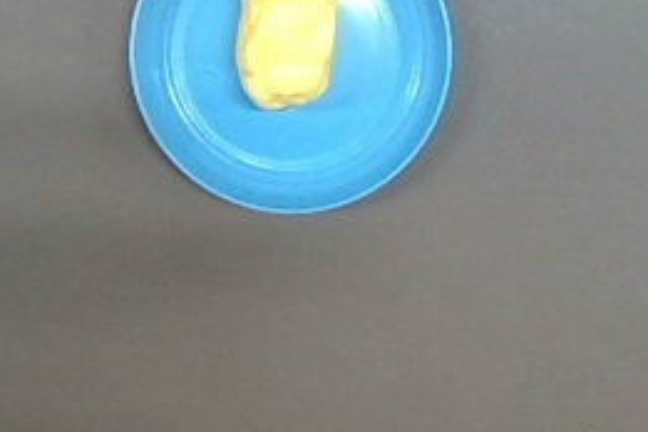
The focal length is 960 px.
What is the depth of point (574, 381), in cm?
62.4
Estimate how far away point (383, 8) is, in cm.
59.4
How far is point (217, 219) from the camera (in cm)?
61.7
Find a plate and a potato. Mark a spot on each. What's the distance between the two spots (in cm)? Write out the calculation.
Plate: at (381, 132), depth ~ 60.0 cm
Potato: at (284, 36), depth ~ 55.0 cm
Gap in the image plane ~ 8.1 cm
Depth gap = 60.0 - 55.0 = 5.0 cm
Total distance = sqrt(gap in the image plane**2 + depth gap**2) = sqrt(8.1**2 + 5.0**2) = 9.5 cm
